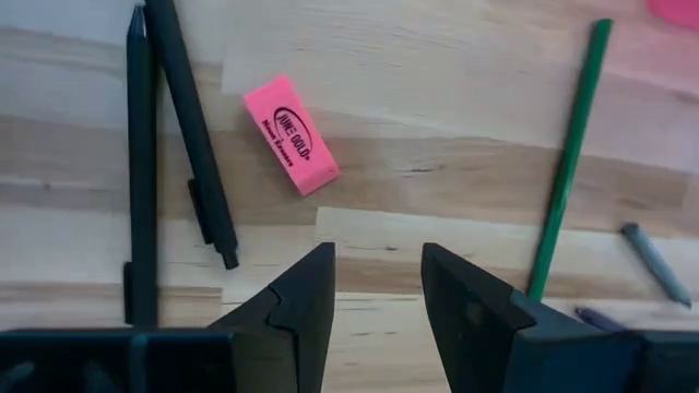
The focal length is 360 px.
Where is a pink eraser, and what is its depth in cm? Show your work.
Position in the image: (273, 103)
Opposite edges: (264, 86), (319, 186)
Span in the image = √((319 − 264)² + (186 − 86)²) = 114 px
True span ≈ 4.9 cm
Distance from the camera = focal length × true span / span in the image = 360 × 4.9 / 114 = 15.5 cm
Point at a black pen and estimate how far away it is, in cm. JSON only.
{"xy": [208, 194], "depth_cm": 15.1}
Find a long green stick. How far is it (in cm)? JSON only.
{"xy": [591, 72], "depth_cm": 18.3}
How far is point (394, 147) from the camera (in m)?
0.17
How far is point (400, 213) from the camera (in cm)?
18.0
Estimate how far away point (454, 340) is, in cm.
8.2
